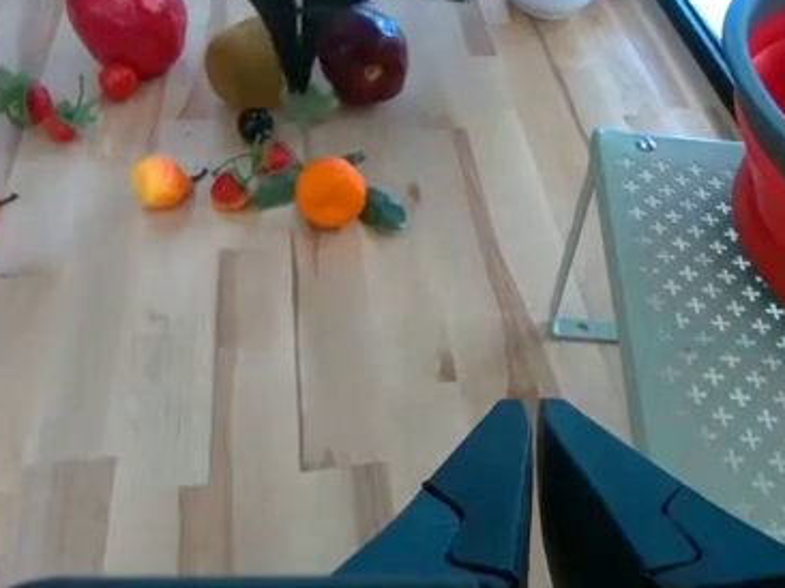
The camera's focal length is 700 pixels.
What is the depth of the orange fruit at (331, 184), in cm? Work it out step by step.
Physical size ≈ 4.2 cm
Endpoints: (331, 157), (331, 226)
Size in pixels = 226 - 157 = 69 px
Depth = focal length · physical size / size in pixels = 700 · 4.2 / 69 = 42.6 cm
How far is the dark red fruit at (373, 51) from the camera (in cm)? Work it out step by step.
Physical size ≈ 6.0 cm
Endpoints: (329, 77), (401, 35)
Size in pixels = √((401 - 329)² + (77 - 35)²) = 83 px
Depth = focal length · physical size / size in pixels = 700 · 6.0 / 83 = 50.6 cm
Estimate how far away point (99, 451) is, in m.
0.340
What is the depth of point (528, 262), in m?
0.450
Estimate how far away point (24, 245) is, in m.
0.411
